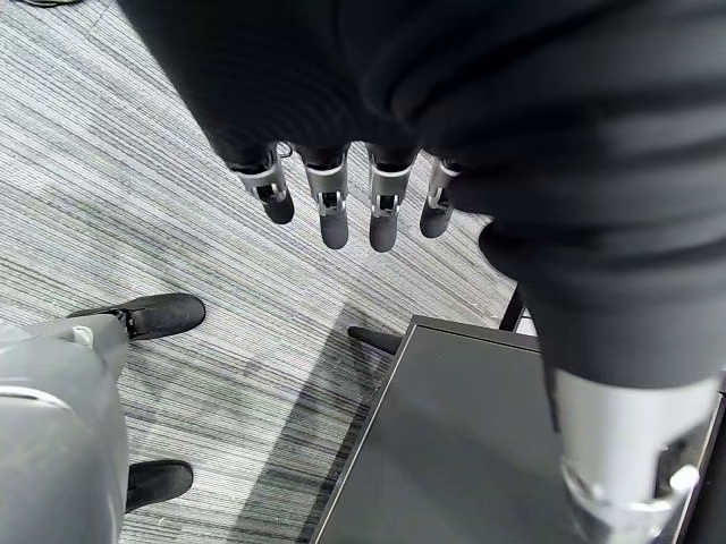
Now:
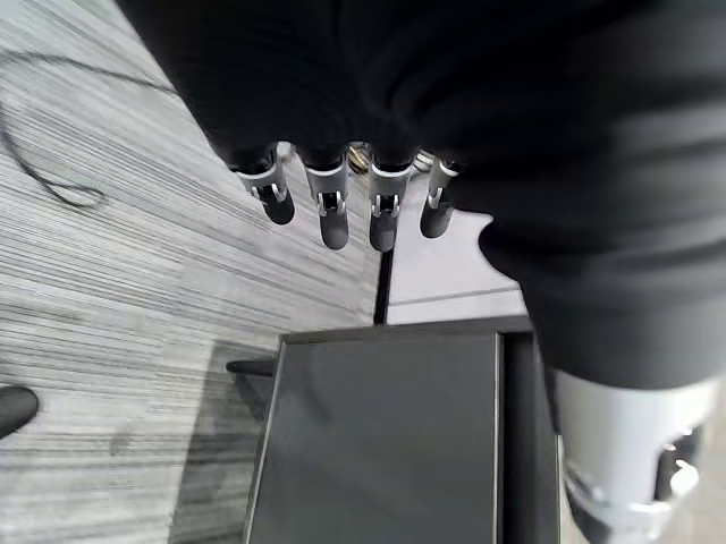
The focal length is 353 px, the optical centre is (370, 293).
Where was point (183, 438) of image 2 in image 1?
[298, 381]
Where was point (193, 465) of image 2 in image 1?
[301, 408]
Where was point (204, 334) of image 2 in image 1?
[338, 295]
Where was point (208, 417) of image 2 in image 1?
[322, 370]
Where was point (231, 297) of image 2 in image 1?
[369, 266]
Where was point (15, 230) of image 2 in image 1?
[220, 165]
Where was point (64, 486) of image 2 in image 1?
[204, 389]
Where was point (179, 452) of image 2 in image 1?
[293, 393]
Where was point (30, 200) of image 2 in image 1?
hidden
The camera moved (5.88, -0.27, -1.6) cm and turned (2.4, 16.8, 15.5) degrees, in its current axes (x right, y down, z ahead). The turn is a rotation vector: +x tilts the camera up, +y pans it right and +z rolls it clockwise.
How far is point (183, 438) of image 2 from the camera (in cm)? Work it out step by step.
Match in image 1: (298, 381)
Lens distortion: small
Without the rotation = (298, 381) rotated by (-2.4, -16.8, -15.5) degrees = (212, 440)
Parallax in x = 212 - 183 = 29 px
Pixels from centre = 212 - 370 = -158 px
Depth = (focal length * move right - pixels from centre * move ahead) / parallax = (353 * 5.88 - (-158) * (-1.6)) / 29 = (2075.64 - 252.8) / 29 = 1822.84 / 29 = 62.9 cm
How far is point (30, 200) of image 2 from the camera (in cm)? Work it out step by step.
Match in image 1: hidden, so can't triangulate
Depth ~ 51.1 cm
